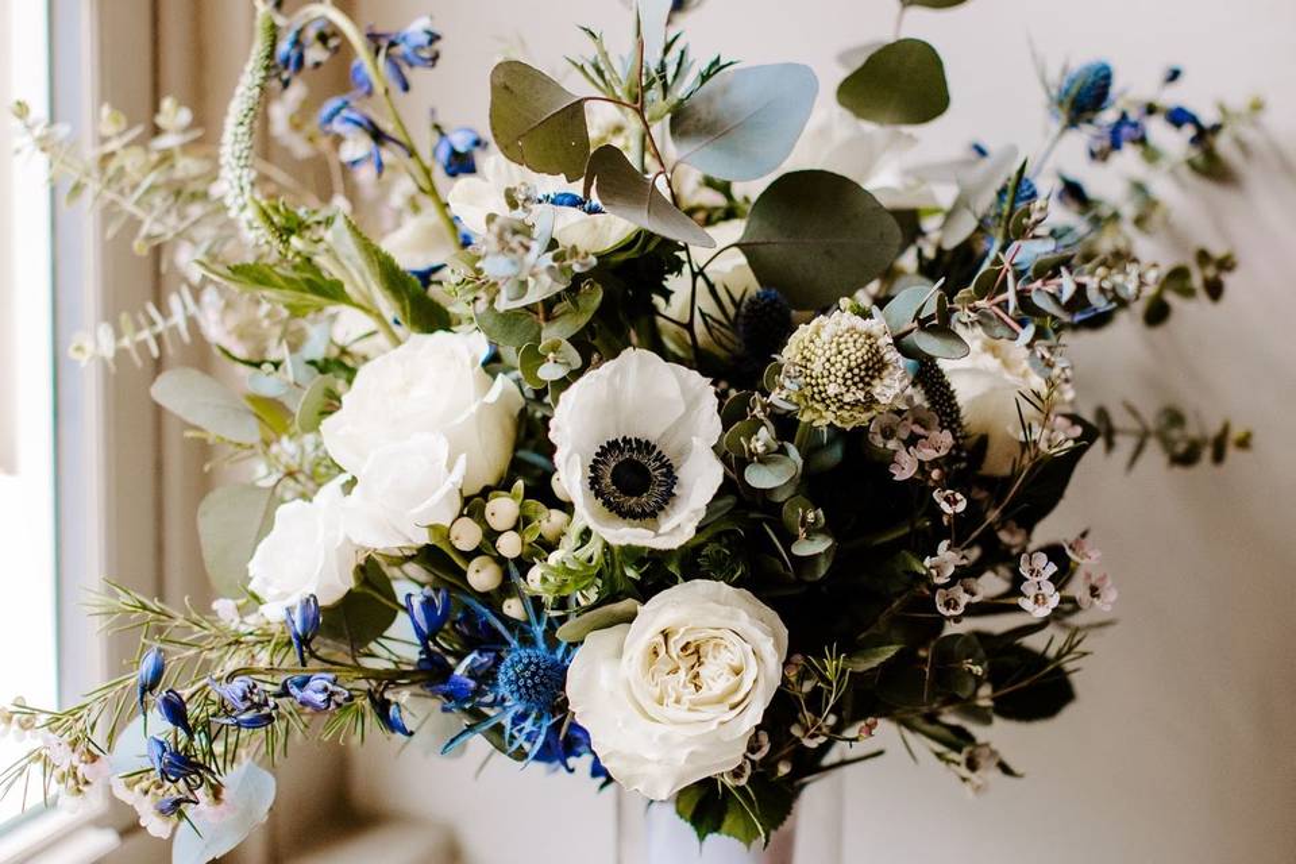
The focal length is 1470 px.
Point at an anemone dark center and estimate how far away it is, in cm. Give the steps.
Pixel: (632, 478)
Endpoints: (594, 454), (670, 501)
Size in pixels = sqrt((670 - 594)**2 + (501 - 454)**2) = 89 px
Physical size ~ 3.1 cm
Depth = focal length * physical size / size in pixels = 1470 * 3.1 / 89 = 51.2 cm
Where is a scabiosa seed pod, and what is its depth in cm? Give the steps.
Pixel: (841, 370)
Endpoints: (782, 377), (903, 362)
Size in pixels = sqrt((903 - 782)**2 + (377 - 362)**2) = 122 px
Physical size ~ 3.9 cm
Depth = focal length * physical size / size in pixels = 1470 * 3.9 / 122 = 47.0 cm
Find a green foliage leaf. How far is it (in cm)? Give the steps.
Pixel: (818, 238)
Endpoints: (739, 238), (899, 239)
Size in pixels = sqrt((899 - 739)**2 + (239 - 238)**2) = 160 px
Physical size ~ 5.9 cm
Depth = focal length * physical size / size in pixels = 1470 * 5.9 / 160 = 54.2 cm
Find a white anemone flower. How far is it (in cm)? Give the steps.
Pixel: (639, 450)
Endpoints: (628, 348), (650, 547)
Size in pixels = sqrt((650 - 628)**2 + (547 - 348)**2) = 200 px
Physical size ~ 6.8 cm
Depth = focal length * physical size / size in pixels = 1470 * 6.8 / 200 = 50.0 cm
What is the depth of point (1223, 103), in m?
0.688
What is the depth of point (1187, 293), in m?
0.692
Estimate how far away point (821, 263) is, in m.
0.547
